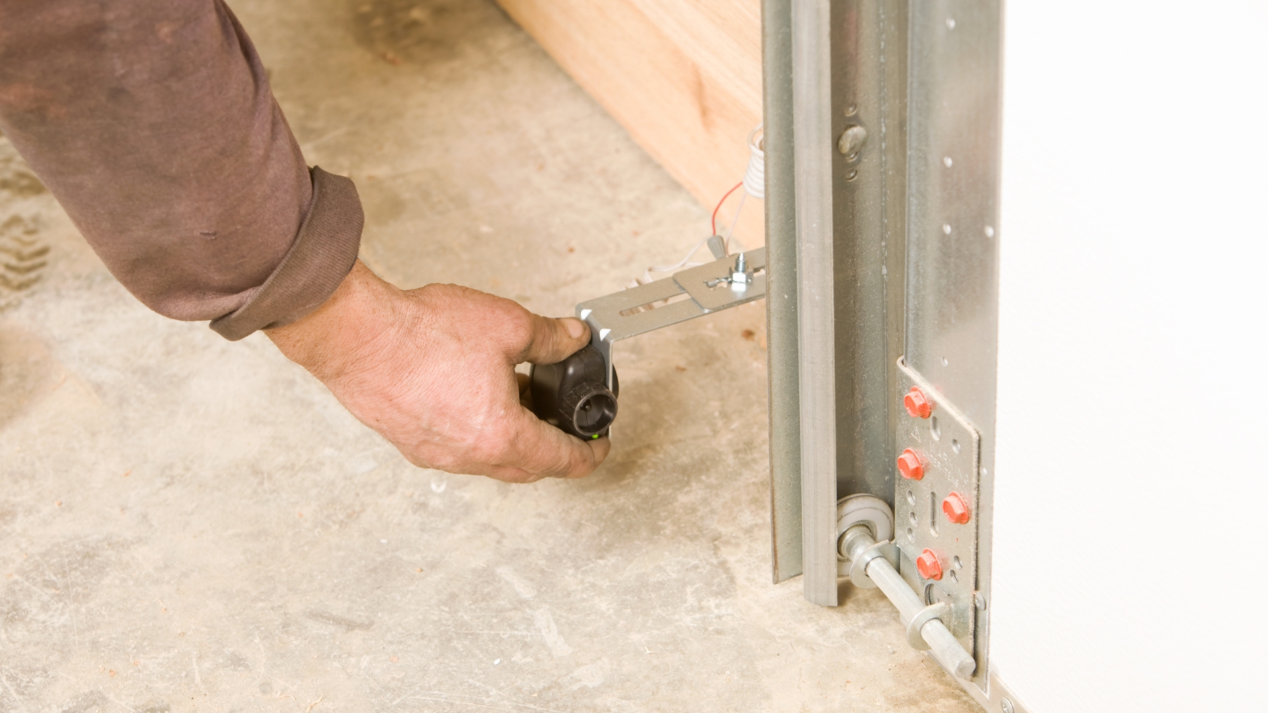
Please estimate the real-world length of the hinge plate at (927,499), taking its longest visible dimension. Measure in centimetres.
~15.5 cm
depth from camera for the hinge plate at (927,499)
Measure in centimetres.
~95.8 cm
